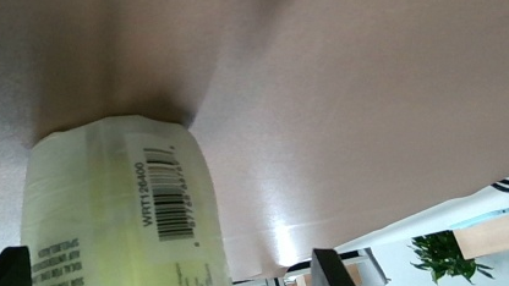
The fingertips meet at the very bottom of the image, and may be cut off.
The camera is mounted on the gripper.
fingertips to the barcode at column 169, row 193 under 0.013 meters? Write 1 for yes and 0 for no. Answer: 0
